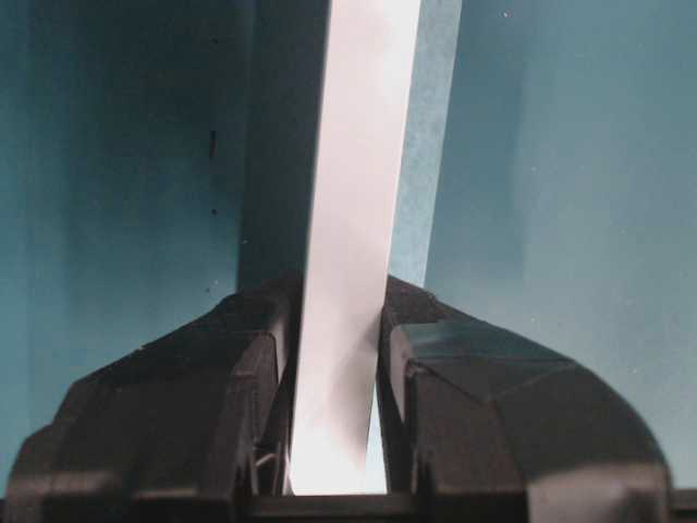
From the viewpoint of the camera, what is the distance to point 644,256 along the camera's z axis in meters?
0.172

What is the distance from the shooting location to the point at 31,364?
0.557ft

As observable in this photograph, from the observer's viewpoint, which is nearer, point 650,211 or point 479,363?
point 479,363

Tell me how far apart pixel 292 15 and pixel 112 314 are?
8.2cm

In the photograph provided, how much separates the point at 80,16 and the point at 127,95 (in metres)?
0.019

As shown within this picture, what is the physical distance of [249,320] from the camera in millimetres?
124

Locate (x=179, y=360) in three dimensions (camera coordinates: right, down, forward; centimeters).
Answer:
(-2.3, 1.5, 10.3)

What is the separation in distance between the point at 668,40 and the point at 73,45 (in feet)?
0.439

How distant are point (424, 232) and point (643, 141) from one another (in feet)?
0.184

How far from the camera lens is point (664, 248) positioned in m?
0.172

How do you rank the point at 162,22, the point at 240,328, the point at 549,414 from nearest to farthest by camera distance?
the point at 549,414, the point at 240,328, the point at 162,22

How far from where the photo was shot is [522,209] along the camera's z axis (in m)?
0.167

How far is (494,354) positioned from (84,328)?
0.105 metres

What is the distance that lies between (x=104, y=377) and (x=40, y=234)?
79mm

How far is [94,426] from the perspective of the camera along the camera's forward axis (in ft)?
0.287

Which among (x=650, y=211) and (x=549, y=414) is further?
(x=650, y=211)

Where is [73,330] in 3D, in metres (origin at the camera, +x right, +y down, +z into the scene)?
(-0.064, 0.018, 0.168)

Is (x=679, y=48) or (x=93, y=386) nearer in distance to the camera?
(x=93, y=386)

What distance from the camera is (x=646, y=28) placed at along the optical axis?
0.157 metres

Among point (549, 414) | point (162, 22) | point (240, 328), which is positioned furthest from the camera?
point (162, 22)

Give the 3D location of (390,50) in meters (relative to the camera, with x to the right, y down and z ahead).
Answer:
(0.009, -0.033, 0.112)

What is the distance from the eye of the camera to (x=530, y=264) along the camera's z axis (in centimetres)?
17.1

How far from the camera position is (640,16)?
15.6 centimetres
